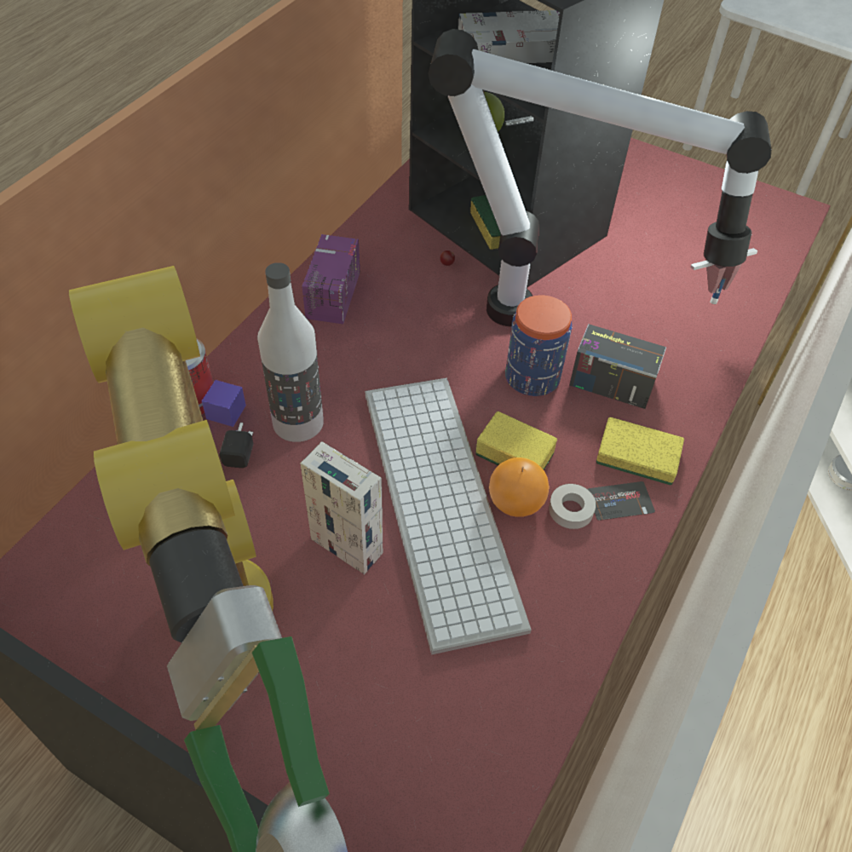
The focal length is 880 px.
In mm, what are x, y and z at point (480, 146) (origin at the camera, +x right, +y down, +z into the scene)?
(76, -387, 1223)

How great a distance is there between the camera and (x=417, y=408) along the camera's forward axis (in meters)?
1.333

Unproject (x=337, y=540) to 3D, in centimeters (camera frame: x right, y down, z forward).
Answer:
(-11.5, 14.9, 115.4)

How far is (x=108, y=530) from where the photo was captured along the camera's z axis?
1.207 meters

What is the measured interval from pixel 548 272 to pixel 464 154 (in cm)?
24.7

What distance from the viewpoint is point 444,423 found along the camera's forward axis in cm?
132.0

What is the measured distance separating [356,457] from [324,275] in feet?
1.060

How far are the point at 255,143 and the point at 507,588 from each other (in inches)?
38.50

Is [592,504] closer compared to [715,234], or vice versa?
[592,504]

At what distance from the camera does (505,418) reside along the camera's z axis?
129.8 centimetres

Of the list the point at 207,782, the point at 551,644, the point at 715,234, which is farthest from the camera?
the point at 715,234

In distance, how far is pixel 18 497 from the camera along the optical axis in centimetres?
147.5

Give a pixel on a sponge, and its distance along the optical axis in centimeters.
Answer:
[640, 451], 128.3 centimeters

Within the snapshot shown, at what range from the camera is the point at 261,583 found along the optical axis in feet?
3.692

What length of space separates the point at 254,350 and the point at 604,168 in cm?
64.7

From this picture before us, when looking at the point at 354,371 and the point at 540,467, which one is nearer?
the point at 540,467

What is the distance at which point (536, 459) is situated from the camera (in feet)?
4.114

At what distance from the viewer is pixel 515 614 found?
1128mm
